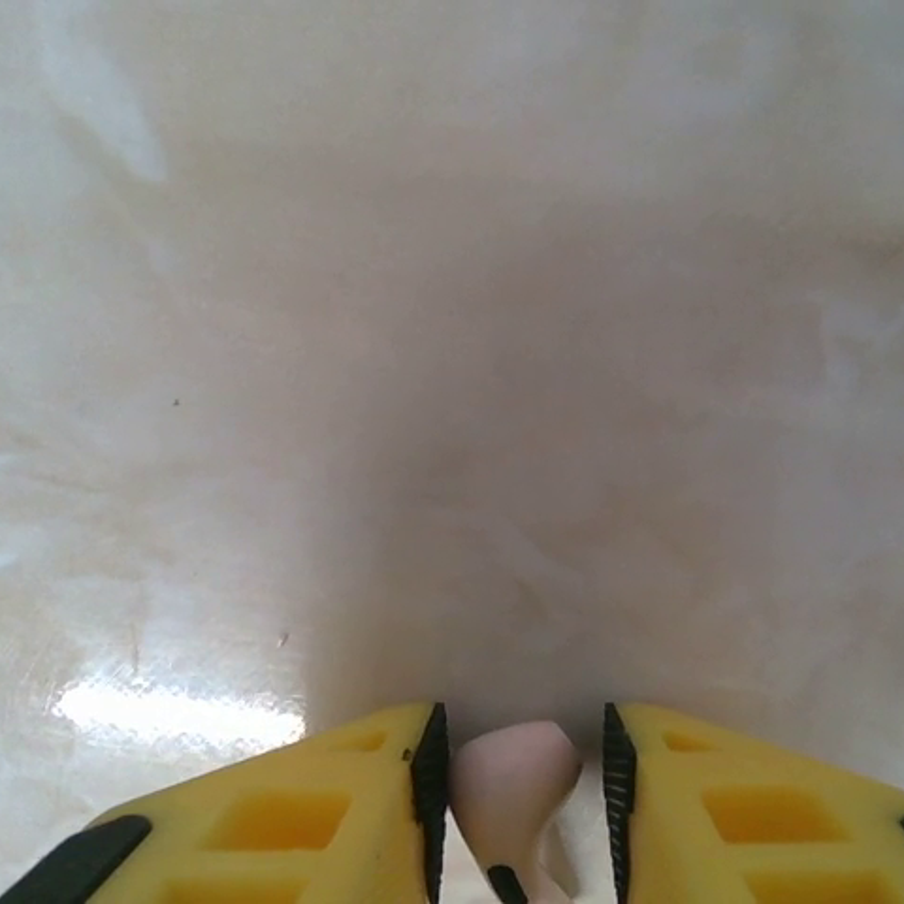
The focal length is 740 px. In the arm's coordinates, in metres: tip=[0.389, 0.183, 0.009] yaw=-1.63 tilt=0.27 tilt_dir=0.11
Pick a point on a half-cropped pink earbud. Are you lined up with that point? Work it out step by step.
Half-cropped pink earbud: pixel (513, 771)
Spot straight below the gripper: (527, 739)
Error right in the image ~ -0.001 m
Error up in the image ~ 0.000 m
Image right, in the arm's axes = (cos(yaw), sin(yaw)) = (cos(-1.63), sin(-1.63)) = (-0.059, -0.998)
Image up, in the arm's axes = (-sin(yaw), cos(yaw)) = (0.998, -0.059)
Move = error right * image right + error up * image up = -0.001 * (-0.059, -0.998) + 0.000 * (0.998, -0.059) = (0.000, 0.001) m
Target = tip + move = (0.389, 0.183) + (0.000, 0.001) = (0.389, 0.184) m
Length of the move = sqrt(0.000**2 + 0.001**2) = 0.001 m
Lined up (within 0.02 m)? 0.001 < 0.02, so yes
